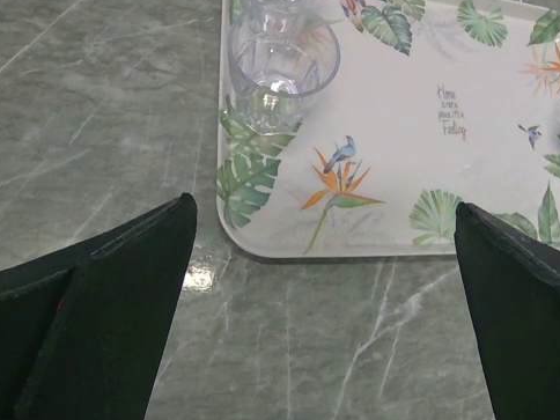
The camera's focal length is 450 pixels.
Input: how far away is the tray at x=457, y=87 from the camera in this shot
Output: 19.3 inches
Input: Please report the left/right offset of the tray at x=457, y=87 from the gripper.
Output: 5.0 inches to the right
